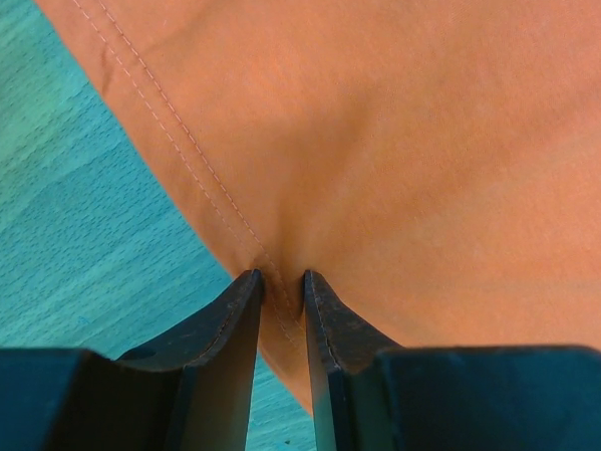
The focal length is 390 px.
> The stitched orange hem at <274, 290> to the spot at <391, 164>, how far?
Roughly 65 mm.
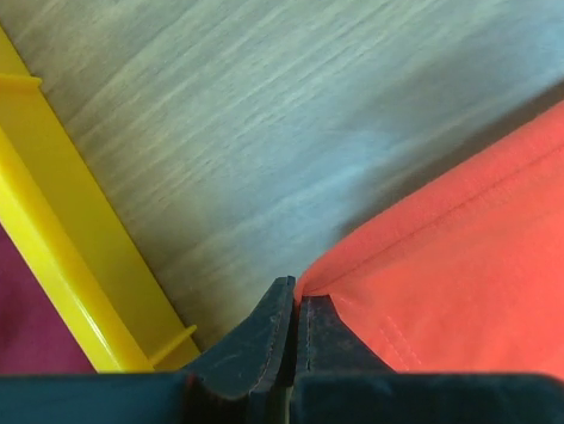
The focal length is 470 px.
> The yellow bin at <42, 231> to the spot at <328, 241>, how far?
Roughly 104 mm.
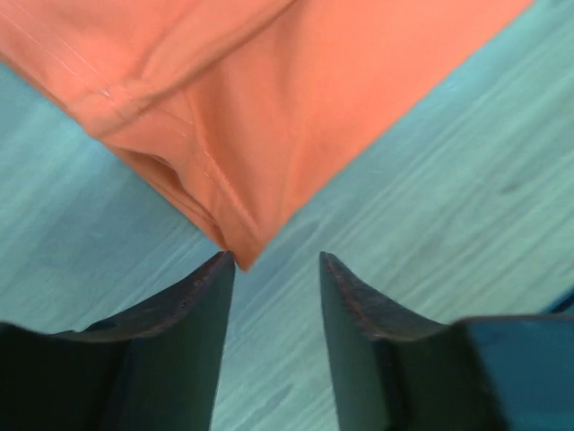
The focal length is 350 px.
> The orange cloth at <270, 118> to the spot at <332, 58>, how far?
Roughly 36 mm.
